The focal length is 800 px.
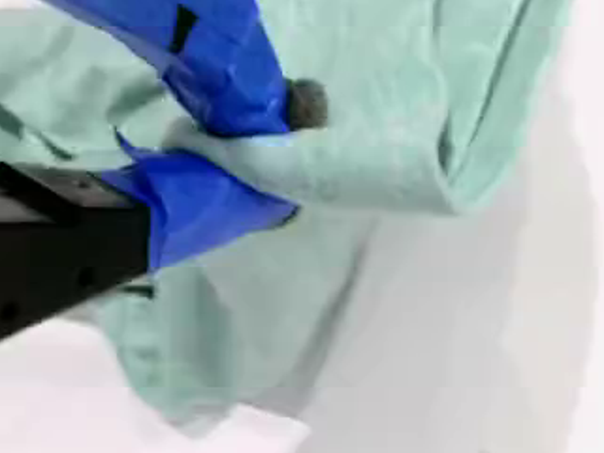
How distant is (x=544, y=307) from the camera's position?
0.194 meters

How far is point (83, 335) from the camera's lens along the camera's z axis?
265 millimetres

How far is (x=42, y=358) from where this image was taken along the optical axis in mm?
272

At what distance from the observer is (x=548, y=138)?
20.2 cm

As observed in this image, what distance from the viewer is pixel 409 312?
21.1 centimetres

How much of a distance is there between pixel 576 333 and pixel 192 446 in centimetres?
11.3

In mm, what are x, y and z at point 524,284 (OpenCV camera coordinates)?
(55, 16, 198)

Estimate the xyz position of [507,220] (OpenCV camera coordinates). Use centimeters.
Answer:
(5.3, -0.2, 20.3)

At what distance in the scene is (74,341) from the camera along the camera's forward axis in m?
0.267

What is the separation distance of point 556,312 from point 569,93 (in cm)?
6.2

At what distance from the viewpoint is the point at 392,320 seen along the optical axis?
21.3 centimetres

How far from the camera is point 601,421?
0.182 m

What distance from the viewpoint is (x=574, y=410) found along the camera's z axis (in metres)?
0.185

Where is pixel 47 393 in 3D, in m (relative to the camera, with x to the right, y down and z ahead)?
(-0.078, 0.057, 0.267)
